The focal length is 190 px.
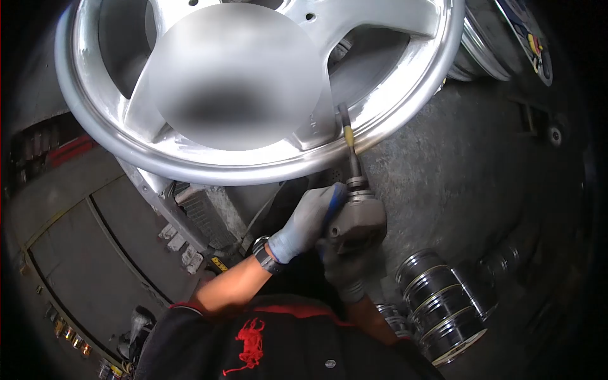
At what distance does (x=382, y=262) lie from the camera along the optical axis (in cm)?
132.7

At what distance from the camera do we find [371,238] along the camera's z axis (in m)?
0.263

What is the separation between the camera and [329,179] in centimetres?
110.8

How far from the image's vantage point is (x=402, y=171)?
1089 millimetres

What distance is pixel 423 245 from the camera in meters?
1.273

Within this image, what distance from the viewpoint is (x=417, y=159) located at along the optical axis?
1.051m

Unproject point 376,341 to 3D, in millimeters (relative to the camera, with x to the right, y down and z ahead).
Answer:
(138, 263, 252)

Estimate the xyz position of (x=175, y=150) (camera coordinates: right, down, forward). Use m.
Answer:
(-0.177, -0.062, 0.230)

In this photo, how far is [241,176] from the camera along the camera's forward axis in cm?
27.3

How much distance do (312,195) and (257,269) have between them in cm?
14.2

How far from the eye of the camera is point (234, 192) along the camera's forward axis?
1.179m

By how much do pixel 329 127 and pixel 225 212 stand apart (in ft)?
3.714

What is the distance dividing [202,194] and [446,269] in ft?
6.361

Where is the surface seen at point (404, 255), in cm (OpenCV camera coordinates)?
(83.2, 48.7, 132.6)

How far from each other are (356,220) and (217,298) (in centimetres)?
24.6

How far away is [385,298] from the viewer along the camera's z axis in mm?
1473

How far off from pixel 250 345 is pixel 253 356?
17mm
